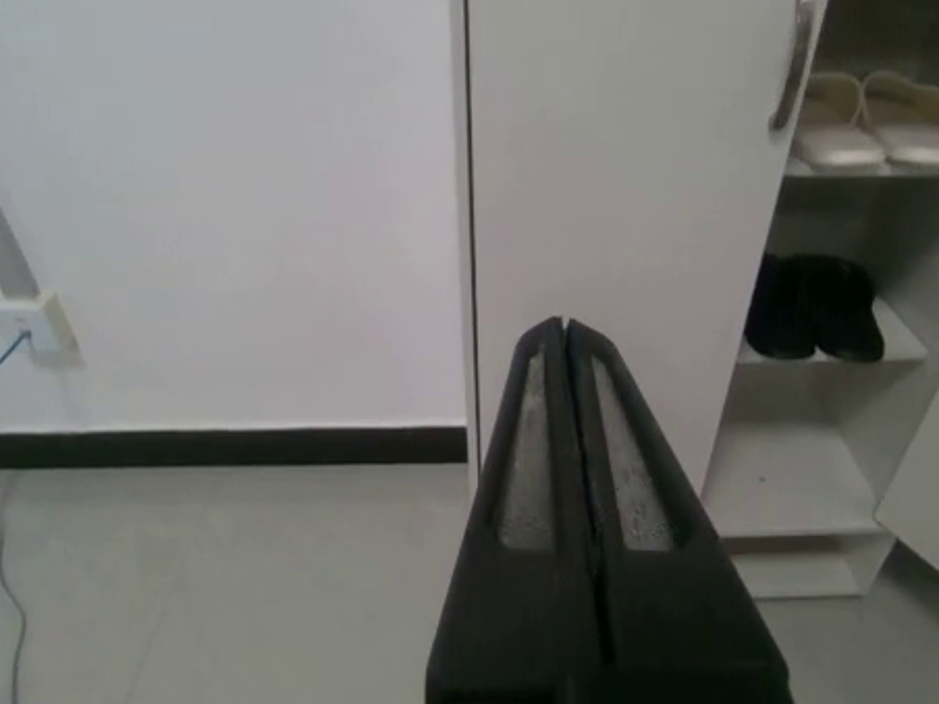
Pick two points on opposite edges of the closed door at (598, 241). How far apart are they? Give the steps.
True size ≈ 22.1 cm
Edge pixels: (474, 241), (765, 241)
Size in the image = 765 - 474 = 291 px
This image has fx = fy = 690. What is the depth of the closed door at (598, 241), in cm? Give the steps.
Distance = focal length · true size / size in the image = 690 · 22.1 / 291 = 52.4 cm
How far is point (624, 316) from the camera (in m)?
0.551
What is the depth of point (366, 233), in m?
0.771
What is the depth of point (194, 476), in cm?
96.0
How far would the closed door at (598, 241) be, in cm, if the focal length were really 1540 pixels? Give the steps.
Distance = focal length · true size / size in the image = 1540 · 22.1 / 291 = 117.0 cm
